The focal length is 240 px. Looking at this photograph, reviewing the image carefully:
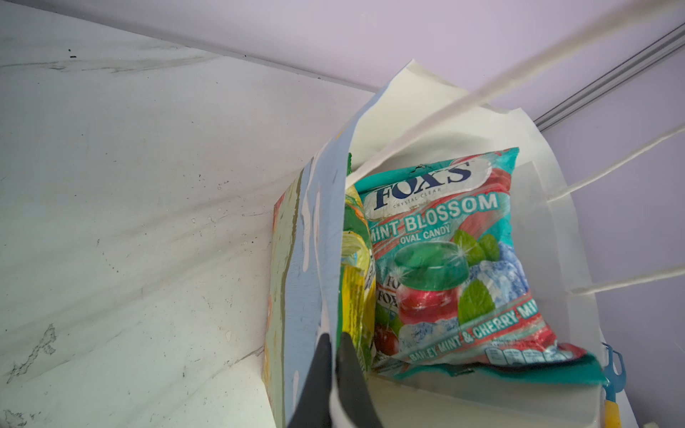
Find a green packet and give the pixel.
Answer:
(356, 282)

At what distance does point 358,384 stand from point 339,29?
497 millimetres

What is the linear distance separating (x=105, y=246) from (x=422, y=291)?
0.341 metres

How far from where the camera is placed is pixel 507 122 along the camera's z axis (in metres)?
0.180

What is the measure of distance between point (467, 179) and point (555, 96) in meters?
0.716

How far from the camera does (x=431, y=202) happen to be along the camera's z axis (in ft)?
0.546

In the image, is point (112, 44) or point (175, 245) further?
point (112, 44)

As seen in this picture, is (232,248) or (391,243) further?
(232,248)

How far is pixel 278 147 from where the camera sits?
394 millimetres

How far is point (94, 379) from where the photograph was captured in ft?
0.774

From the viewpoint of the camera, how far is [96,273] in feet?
0.862

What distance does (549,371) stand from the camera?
0.458ft

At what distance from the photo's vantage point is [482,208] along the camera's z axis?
150 millimetres

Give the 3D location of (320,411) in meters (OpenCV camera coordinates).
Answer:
(-0.004, 0.048, 0.061)

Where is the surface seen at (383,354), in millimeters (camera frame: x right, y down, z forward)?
(34, 100, 178)

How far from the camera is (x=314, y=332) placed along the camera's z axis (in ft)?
0.349

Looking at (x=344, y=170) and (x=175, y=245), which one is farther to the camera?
(x=175, y=245)

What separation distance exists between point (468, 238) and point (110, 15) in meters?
0.575
